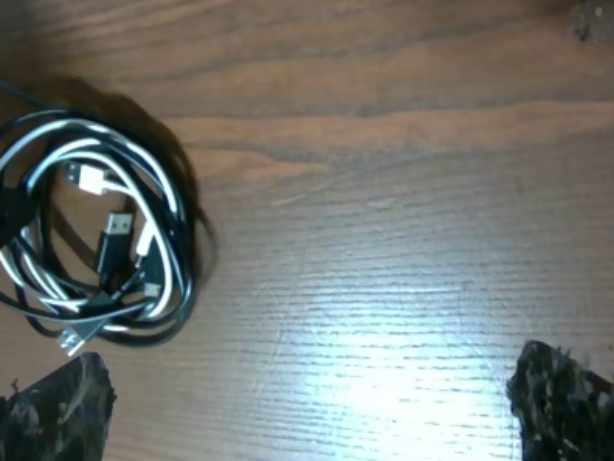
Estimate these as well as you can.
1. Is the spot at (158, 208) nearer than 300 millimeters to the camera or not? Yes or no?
Yes
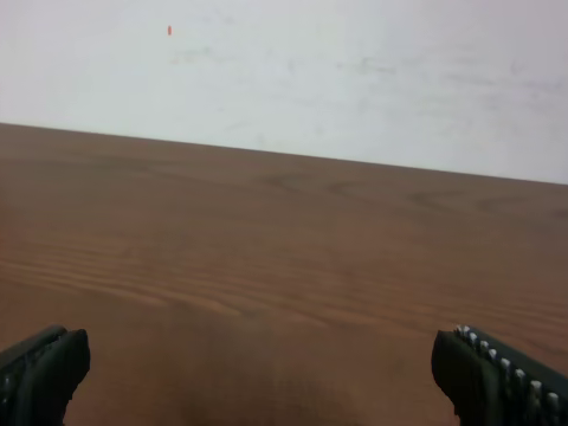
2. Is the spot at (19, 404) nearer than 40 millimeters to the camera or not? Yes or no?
No
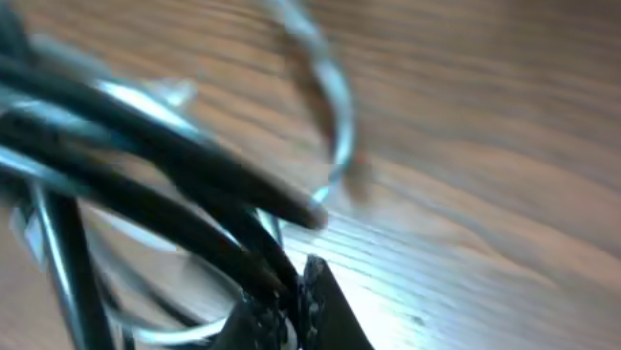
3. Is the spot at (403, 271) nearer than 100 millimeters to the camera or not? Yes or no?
No
